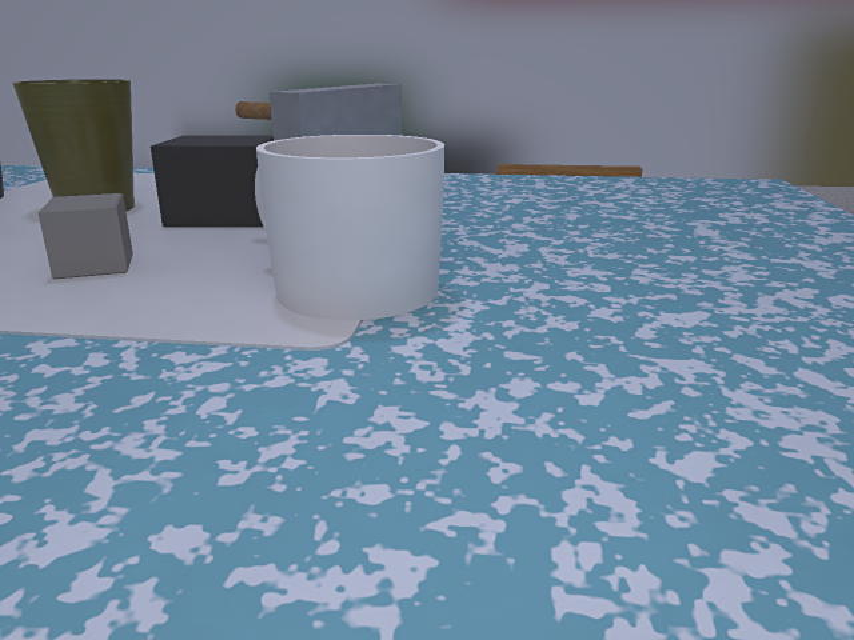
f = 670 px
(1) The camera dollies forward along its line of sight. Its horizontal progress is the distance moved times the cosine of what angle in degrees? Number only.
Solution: 22
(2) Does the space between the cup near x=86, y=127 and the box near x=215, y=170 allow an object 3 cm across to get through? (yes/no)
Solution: yes
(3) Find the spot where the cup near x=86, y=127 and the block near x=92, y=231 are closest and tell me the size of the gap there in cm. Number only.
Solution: 12
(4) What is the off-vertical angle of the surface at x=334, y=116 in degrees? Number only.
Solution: 0
